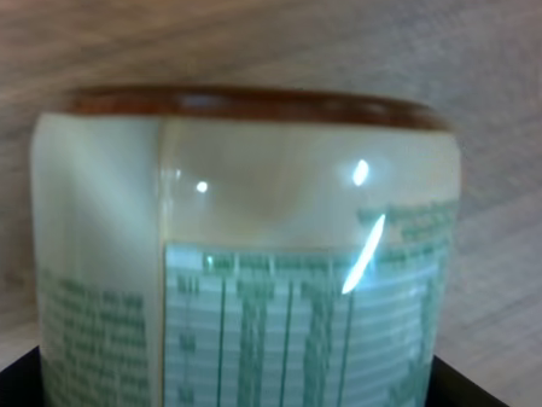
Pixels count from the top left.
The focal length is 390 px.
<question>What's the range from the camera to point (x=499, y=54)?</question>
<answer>It's about 12.9 cm away.</answer>
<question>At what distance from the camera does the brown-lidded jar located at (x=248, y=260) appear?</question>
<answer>It's roughly 5.7 cm from the lens.</answer>
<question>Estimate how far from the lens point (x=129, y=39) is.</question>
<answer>Estimated at 9.1 cm.</answer>
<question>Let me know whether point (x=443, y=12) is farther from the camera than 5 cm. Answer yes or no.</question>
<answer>yes</answer>
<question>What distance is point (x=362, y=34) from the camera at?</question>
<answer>About 11.2 cm from the camera.</answer>
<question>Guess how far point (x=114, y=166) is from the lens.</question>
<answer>Somewhere near 5.8 cm.</answer>
